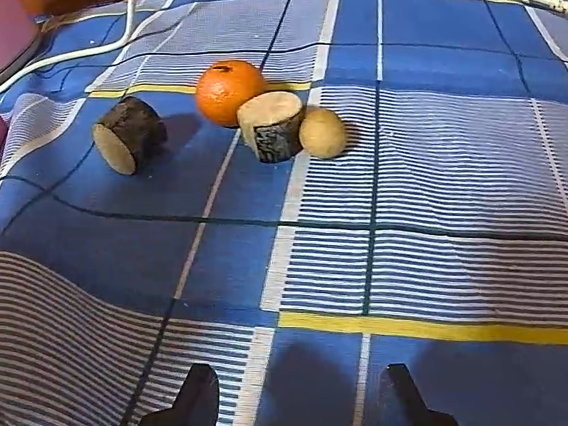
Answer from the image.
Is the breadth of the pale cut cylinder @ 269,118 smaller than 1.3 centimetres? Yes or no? No.
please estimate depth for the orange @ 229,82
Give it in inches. 8.4
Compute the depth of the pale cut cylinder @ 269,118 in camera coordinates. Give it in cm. 19.9
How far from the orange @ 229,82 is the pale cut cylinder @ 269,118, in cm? 3.6
